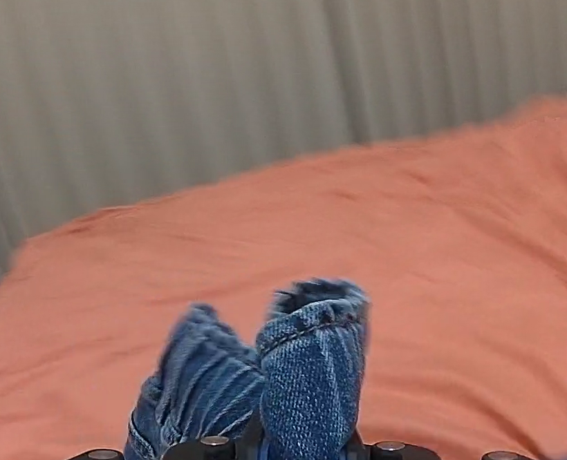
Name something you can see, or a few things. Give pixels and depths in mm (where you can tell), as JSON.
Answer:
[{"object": "pleated curtain", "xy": [237, 10], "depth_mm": 1575}, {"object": "orange bedspread", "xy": [479, 265]}, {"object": "jeans", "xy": [306, 389]}]

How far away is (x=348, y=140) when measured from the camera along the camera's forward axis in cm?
176.2

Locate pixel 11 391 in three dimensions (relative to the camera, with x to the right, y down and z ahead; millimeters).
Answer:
(-366, 202, 601)

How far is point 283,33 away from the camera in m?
1.620

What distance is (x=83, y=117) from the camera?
1.612 meters

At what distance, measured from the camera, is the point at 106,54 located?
5.119 feet

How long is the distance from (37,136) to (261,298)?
4.150ft

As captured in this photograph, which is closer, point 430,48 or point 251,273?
point 251,273

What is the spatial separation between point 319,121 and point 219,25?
46.3cm

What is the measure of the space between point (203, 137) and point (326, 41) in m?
0.511

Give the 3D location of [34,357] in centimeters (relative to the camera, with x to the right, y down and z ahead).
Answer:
(-37.0, 17.6, 68.8)

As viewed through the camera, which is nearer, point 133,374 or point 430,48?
point 133,374

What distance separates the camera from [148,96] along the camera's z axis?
1622mm

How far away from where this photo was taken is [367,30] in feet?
5.438

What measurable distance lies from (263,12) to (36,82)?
772mm

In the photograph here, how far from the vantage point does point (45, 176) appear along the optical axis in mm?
1650

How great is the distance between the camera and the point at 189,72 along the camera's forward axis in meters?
1.616

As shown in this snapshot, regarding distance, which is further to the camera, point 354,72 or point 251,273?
point 354,72
